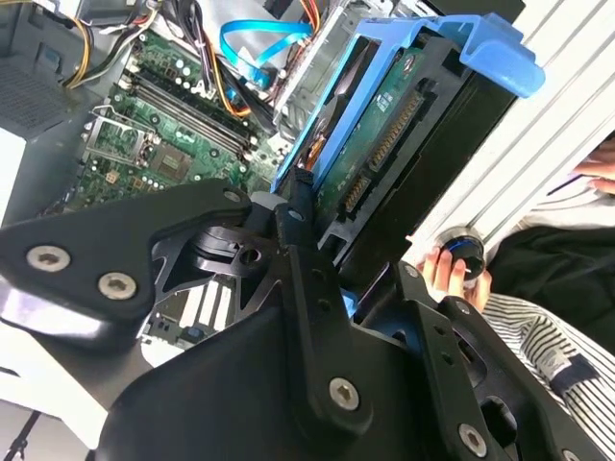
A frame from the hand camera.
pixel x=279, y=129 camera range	32 cm.
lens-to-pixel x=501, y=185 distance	52 cm.
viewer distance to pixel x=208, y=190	11 cm.
